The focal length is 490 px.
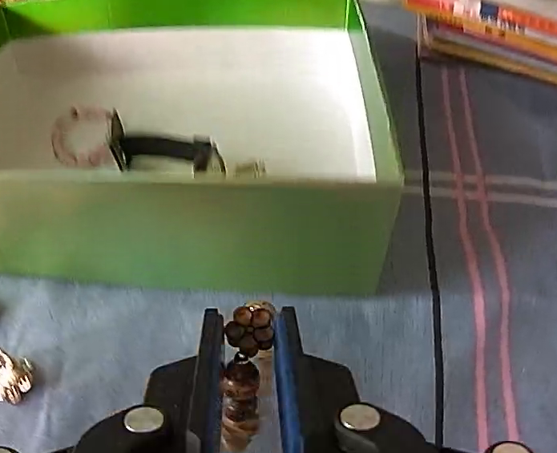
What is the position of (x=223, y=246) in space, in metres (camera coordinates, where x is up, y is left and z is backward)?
(-0.008, 0.023, -0.207)

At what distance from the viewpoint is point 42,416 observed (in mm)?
188

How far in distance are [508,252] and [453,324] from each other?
5.7 cm

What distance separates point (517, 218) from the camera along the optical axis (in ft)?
0.869

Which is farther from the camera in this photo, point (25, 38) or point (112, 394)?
point (25, 38)

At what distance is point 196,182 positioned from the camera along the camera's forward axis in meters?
0.180

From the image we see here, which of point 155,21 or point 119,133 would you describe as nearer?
point 119,133

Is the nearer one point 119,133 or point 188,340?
point 188,340

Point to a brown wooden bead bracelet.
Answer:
(244, 376)

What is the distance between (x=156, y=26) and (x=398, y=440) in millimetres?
341

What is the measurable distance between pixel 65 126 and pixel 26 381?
193 millimetres

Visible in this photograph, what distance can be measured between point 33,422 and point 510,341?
22.1 cm

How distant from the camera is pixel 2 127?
32.5cm

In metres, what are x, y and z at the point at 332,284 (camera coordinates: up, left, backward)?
(-0.027, -0.025, -0.226)

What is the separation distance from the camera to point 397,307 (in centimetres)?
23.0

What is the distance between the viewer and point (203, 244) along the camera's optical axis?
20.7cm

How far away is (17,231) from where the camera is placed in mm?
206

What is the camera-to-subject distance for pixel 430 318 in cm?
22.4
